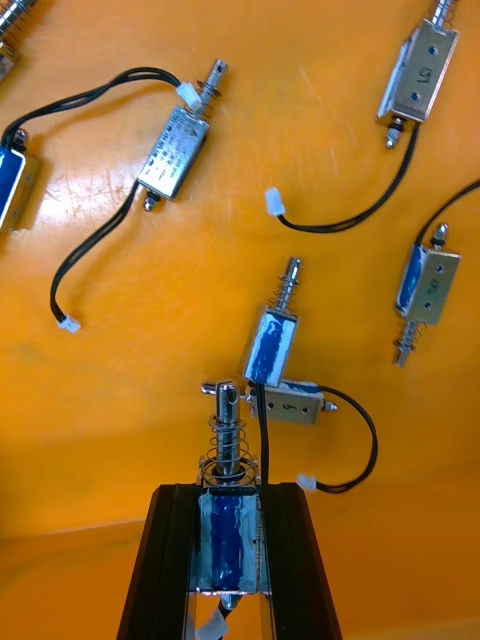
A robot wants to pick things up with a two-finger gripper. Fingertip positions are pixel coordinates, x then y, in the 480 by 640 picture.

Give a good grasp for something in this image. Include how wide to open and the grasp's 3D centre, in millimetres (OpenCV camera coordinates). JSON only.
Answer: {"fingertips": [[353, 87], [451, 106]], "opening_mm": 38, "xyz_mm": [64, -80, 145]}

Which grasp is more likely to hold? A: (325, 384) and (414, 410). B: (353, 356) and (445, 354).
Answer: B

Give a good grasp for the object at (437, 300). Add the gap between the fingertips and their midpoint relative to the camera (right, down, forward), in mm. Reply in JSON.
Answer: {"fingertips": [[372, 293], [455, 299]], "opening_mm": 37, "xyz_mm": [78, -6, 166]}

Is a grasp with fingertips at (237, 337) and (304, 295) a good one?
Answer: No

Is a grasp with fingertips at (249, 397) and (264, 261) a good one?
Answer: No

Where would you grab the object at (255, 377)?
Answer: [[233, 304], [317, 330]]

